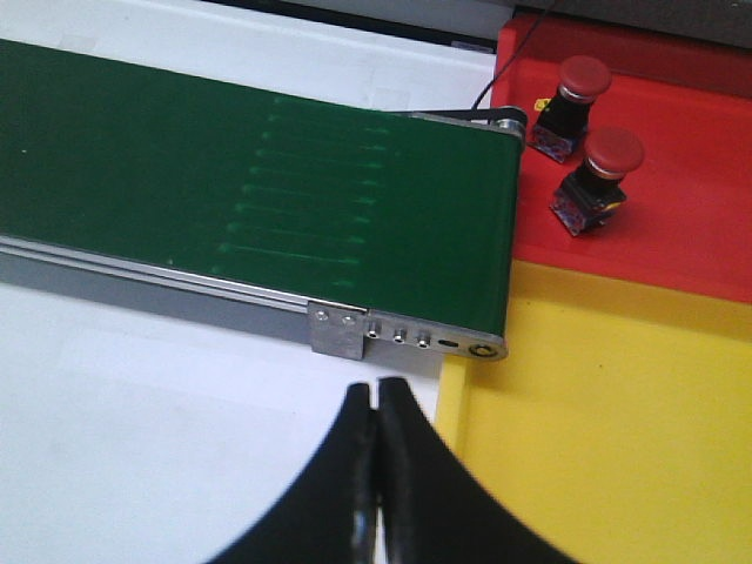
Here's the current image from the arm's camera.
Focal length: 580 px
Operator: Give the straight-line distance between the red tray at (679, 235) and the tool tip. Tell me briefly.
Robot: My estimate: 40.0 cm.
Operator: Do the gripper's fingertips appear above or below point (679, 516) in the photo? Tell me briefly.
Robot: In the photo, the gripper's fingertips are above point (679, 516).
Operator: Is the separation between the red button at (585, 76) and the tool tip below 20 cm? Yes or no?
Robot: no
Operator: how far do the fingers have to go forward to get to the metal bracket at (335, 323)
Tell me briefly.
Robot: Looks like 20.4 cm.
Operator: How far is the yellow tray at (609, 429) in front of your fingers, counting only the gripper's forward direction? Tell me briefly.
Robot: Looks like 20.7 cm.
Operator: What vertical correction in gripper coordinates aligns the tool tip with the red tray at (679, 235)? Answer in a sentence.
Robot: Shift 6.0 cm down.
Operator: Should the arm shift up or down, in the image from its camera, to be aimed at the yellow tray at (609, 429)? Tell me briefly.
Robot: Down, as the camera sees it.
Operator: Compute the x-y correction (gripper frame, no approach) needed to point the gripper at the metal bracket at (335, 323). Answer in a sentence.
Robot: Shift 2.6 cm left and 7.6 cm down.
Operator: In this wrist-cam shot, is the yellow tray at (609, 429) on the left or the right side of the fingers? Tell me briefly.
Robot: Right.
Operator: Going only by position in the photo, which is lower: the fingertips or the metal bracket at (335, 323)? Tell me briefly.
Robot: The fingertips are lower in the photo.
